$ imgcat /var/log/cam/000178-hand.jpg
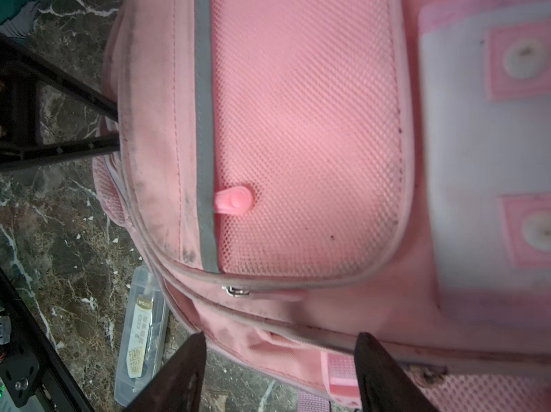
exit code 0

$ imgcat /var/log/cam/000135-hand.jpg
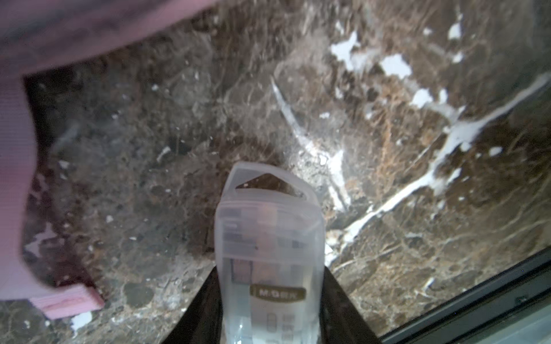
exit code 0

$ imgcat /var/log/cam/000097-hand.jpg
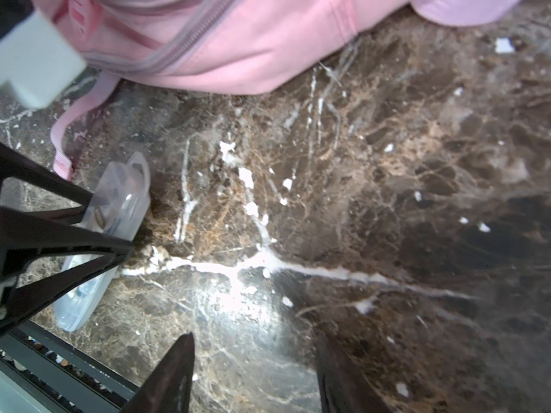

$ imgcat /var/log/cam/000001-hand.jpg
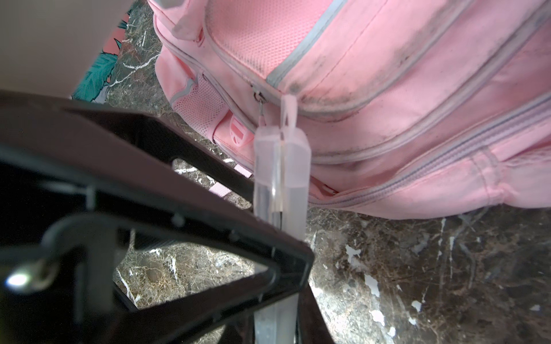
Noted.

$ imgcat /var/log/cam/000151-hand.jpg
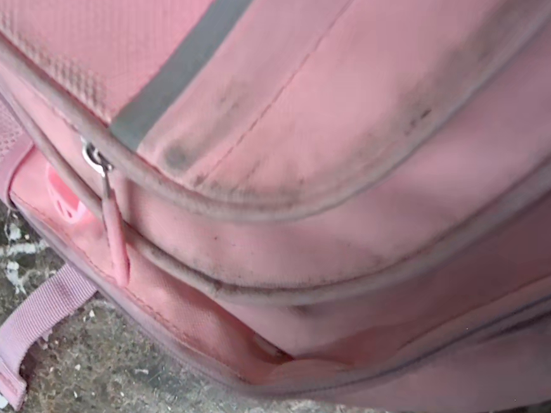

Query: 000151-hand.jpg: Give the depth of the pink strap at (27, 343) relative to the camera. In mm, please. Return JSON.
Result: {"answer_mm": 192}
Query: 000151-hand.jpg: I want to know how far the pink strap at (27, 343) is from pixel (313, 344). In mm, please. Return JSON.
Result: {"answer_mm": 150}
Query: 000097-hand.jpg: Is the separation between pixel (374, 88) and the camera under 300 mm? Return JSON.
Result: {"answer": true}
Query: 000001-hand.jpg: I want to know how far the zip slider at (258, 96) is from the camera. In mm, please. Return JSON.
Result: {"answer_mm": 132}
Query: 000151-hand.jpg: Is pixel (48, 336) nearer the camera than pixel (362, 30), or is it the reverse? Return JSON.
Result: {"answer": "pixel (362, 30)"}
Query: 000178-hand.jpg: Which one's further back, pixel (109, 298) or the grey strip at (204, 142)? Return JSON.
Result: {"answer": "pixel (109, 298)"}
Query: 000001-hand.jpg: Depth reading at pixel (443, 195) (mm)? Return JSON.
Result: {"answer_mm": 103}
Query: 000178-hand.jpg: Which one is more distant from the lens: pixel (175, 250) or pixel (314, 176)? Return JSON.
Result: {"answer": "pixel (175, 250)"}
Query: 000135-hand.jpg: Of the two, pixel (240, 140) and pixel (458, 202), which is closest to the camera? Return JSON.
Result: {"answer": "pixel (240, 140)"}
